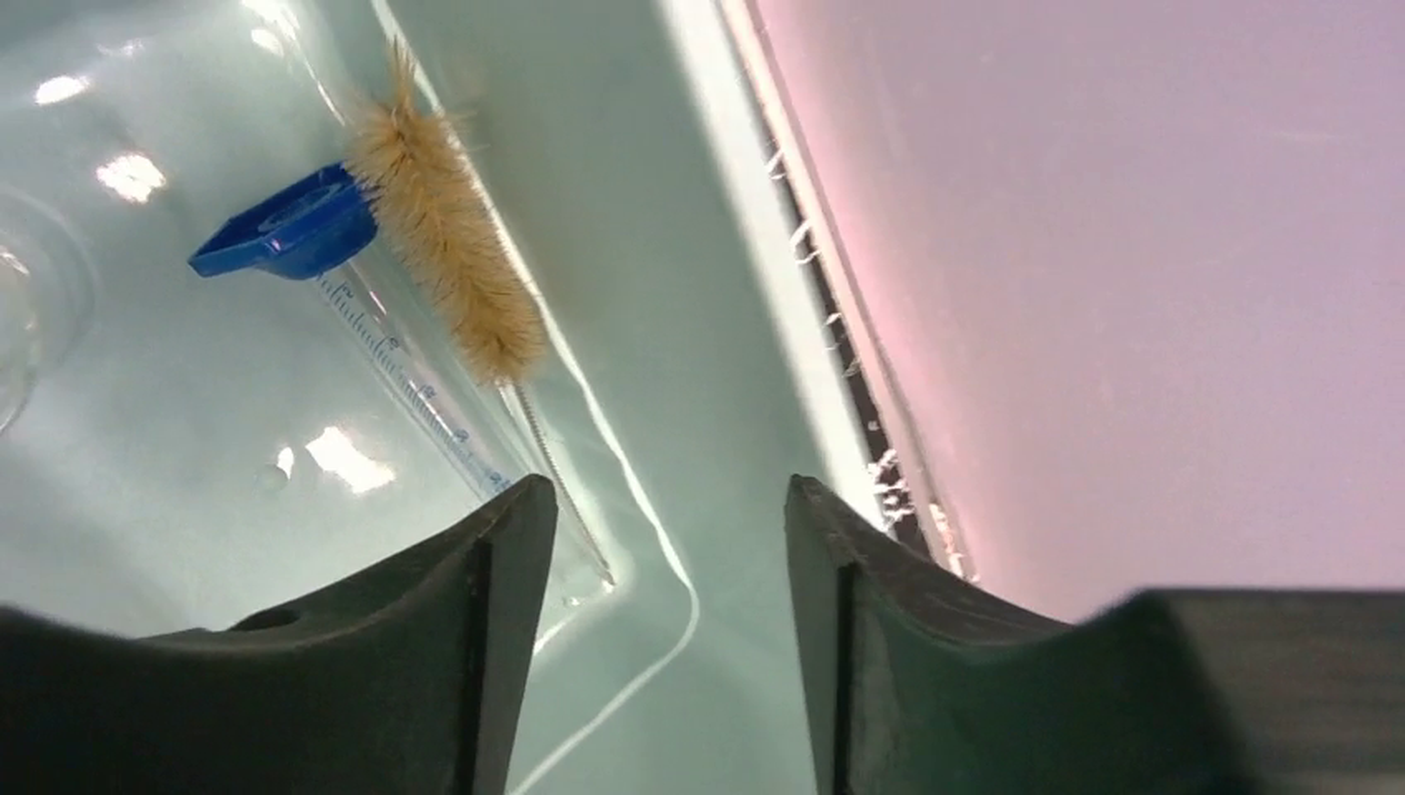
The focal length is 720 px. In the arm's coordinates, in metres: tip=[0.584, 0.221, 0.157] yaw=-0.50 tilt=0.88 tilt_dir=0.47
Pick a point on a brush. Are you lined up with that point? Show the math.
Brush: pixel (489, 332)
Going straight down, the gripper lands at: (476, 404)
Gap right in the image ≈ -0.007 m
Gap up in the image ≈ 0.027 m
Image right, in the arm's axes = (cos(yaw), sin(yaw)) = (cos(-0.50), sin(-0.50)) = (0.878, -0.479)
Image up, in the arm's axes = (-sin(yaw), cos(yaw)) = (0.479, 0.878)
Move = gap right × image right + gap up × image up = -0.007 × (0.878, -0.479) + 0.027 × (0.479, 0.878) = (0.007, 0.027) m
Goal = tip + move = (0.584, 0.221) + (0.007, 0.027) = (0.591, 0.248) m
Length of the move = √(0.007² + 0.027²) = 0.028 m
Lined up (within 0.02 m)? 0.028 ≥ 0.02, so no
